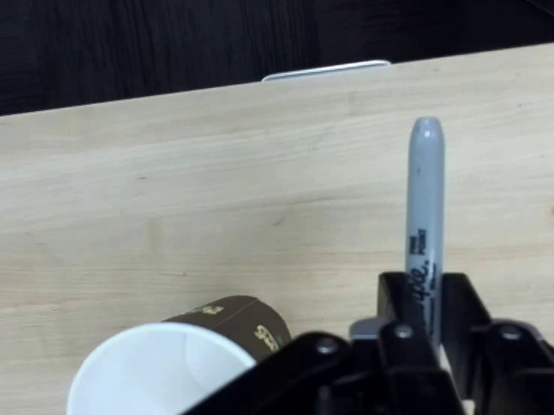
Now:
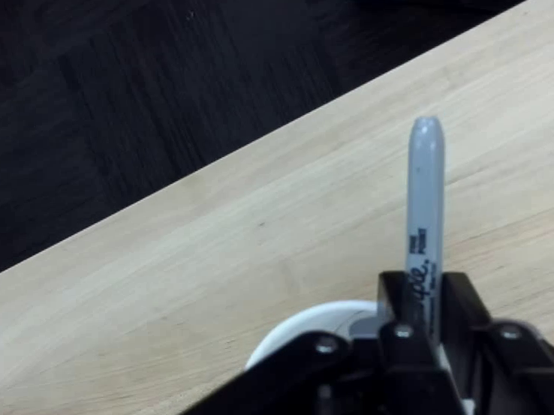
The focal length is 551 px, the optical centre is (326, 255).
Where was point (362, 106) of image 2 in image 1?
[267, 100]
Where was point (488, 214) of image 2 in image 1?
[345, 238]
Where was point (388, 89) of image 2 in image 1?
[295, 93]
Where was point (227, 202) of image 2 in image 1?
[115, 145]
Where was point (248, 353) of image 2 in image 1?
[104, 290]
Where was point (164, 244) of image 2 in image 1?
[43, 164]
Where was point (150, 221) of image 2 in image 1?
[33, 137]
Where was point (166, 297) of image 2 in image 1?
[33, 215]
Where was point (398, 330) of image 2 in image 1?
on the gripper
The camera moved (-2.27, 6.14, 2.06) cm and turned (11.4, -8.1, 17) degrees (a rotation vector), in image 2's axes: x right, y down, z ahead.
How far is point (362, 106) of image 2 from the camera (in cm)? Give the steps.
Match in image 1: (267, 100)
Lens distortion: small
With the camera's turn undone = (267, 100) rotated by (-11.4, 8.1, -17) degrees = (320, 225)
Shift in y = 225 − 106 = 119 px
Pixels from centre = 225 − 255 = -30 px
Depth = (focal length × move down − pixels from centre × move ahead) / shift = (551 × 6.14 − (-30) × 2.06) / 119 = (3383.14 − (-61.8)) / 119 = 3444.94 / 119 = 28.9 cm
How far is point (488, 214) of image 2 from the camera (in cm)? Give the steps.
Match in image 1: (345, 238)
Lens distortion: small
With the camera's turn undone = (345, 238) rotated by (-11.4, 8.1, -17) degrees = (434, 331)
Shift in y = 331 − 214 = 117 px
Pixels from centre = 331 − 255 = 76 px
Depth = (focal length × move down − pixels from centre × move ahead) / shift = (551 × 6.14 − 76 × 2.06) / 117 = (3383.14 − 156.56) / 117 = 3226.58 / 117 = 27.6 cm
